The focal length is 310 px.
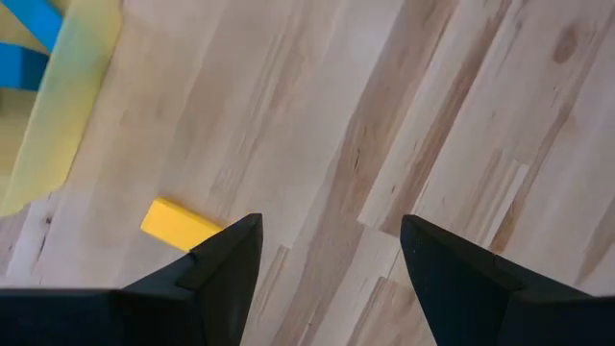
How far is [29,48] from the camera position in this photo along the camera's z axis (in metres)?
0.245

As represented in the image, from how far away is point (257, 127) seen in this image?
267mm

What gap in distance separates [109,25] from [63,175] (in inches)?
4.98

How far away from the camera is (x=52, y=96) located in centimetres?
20.1

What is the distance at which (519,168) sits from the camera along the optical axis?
11.41 inches

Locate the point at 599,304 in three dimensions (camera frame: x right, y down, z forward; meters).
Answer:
(0.041, 0.018, 0.044)

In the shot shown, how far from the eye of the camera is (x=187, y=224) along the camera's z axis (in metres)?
0.262

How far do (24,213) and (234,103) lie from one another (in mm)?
202

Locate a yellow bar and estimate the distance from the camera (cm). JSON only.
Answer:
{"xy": [178, 223], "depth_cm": 26.1}

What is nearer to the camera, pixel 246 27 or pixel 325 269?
pixel 246 27

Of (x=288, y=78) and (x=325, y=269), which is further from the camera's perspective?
(x=325, y=269)

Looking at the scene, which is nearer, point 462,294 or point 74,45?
point 462,294

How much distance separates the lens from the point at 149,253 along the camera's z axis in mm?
274

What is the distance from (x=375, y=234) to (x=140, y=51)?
0.255m

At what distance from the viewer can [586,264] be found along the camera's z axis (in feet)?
1.012

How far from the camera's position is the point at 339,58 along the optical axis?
0.265 metres

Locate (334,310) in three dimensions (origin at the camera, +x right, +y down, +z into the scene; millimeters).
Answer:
(24, 128, 294)

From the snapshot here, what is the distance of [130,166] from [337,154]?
17.8 cm
